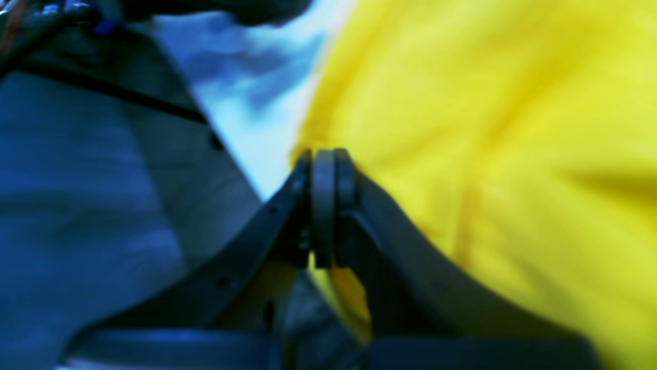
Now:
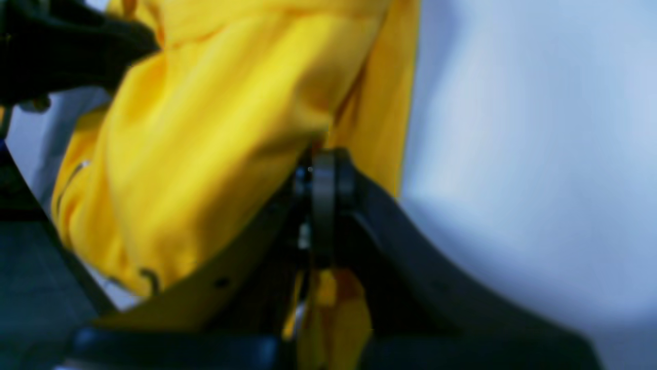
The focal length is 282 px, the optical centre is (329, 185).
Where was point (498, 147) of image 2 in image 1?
out of view
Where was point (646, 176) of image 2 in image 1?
out of view
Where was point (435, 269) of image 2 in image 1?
on the gripper
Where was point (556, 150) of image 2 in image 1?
out of view
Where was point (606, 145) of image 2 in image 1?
out of view
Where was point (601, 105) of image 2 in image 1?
out of view
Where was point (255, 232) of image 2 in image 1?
on the gripper
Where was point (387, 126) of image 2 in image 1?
out of view
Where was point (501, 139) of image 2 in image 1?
out of view
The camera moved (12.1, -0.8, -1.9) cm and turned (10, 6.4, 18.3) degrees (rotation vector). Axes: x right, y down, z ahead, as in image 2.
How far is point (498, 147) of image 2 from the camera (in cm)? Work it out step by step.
Match in image 1: out of view, so can't triangulate
Estimated depth ≈ 10.4 cm
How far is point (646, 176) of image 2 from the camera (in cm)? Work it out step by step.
Match in image 1: out of view, so can't triangulate
Estimated depth ≈ 8.7 cm
